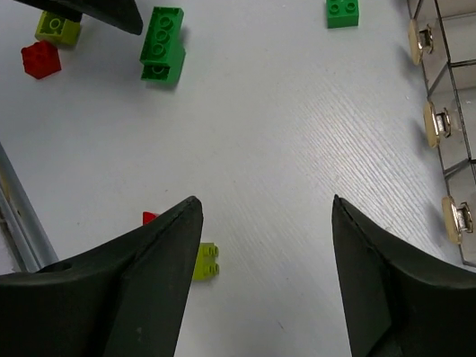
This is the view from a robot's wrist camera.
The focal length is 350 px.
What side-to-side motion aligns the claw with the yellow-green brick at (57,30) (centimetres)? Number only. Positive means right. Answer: -25.6
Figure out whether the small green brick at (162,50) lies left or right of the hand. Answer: left
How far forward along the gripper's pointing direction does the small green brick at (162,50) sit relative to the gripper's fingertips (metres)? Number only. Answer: 0.234
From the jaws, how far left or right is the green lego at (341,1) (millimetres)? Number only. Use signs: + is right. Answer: 65
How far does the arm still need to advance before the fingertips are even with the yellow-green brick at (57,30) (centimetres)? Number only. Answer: 29.3
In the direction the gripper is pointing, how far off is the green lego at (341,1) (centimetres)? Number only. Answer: 27.0
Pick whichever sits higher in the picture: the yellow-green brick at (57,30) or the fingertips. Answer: the yellow-green brick at (57,30)
